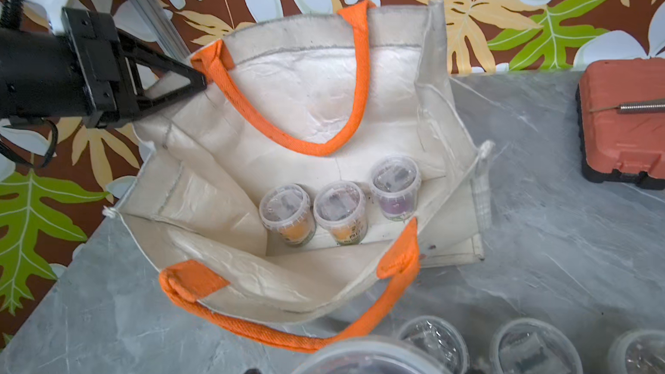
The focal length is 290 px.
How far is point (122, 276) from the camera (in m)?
0.473
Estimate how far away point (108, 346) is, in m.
0.411
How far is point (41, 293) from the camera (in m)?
0.518
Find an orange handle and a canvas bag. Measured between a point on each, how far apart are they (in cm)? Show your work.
Orange handle: at (213, 60), depth: about 29.3 cm
Canvas bag: at (340, 79), depth: about 31.4 cm
Difference across the image: about 12.7 cm
Depth difference = 31.4 - 29.3 = 2.1 cm
Straight-line distance = sqrt(difference across the image^2 + depth difference^2) = sqrt(12.7^2 + 2.1^2) = 12.9 cm
